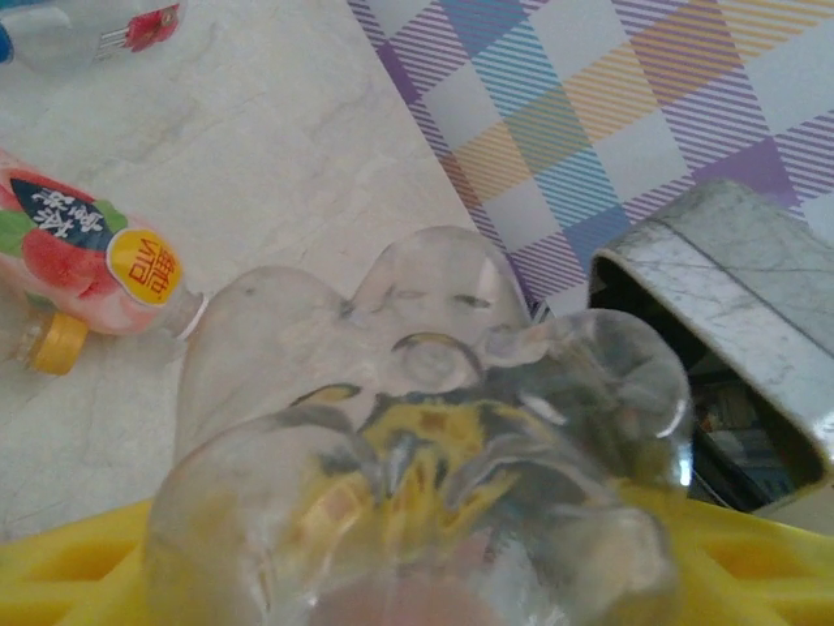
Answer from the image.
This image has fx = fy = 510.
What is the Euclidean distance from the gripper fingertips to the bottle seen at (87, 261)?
23.7 cm
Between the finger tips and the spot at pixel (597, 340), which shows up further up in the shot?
the spot at pixel (597, 340)
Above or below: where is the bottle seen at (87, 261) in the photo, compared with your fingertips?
above
